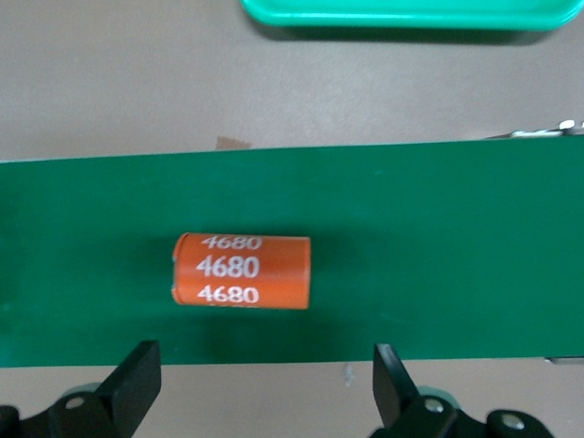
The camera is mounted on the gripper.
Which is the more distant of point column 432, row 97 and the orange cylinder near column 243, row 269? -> Point column 432, row 97
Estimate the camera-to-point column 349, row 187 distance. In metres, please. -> 0.236 m
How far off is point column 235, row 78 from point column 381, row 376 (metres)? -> 0.252 m
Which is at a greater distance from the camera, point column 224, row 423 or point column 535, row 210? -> Point column 224, row 423
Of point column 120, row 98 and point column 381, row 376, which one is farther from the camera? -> Point column 120, row 98
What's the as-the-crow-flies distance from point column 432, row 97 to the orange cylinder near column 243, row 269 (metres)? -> 0.213 m
